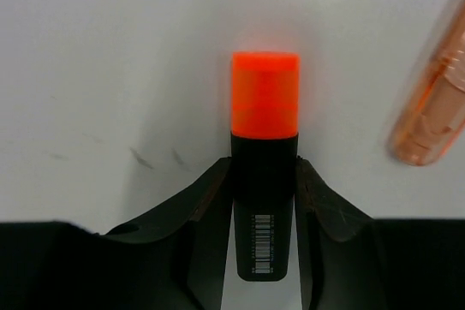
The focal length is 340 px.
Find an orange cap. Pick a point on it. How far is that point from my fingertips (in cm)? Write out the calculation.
Where the fingertips would meet: at (262, 168), depth ≈ 14.9 cm
Orange cap: at (265, 76), depth ≈ 12.2 cm
Ahead = object depth - fingertip depth = 12.2 - 14.9 = -2.7 cm
Right of the fingertips ≈ 0.3 cm
Down from the fingertips ≈ -3.7 cm
Straight-line distance = sqrt(ahead^2 + right^2 + down^2) = sqrt((-2.7)^2 + 0.3^2 + (-3.7)^2) = 4.6 cm
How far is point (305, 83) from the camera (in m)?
0.140
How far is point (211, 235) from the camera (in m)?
0.106
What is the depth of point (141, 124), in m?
0.146
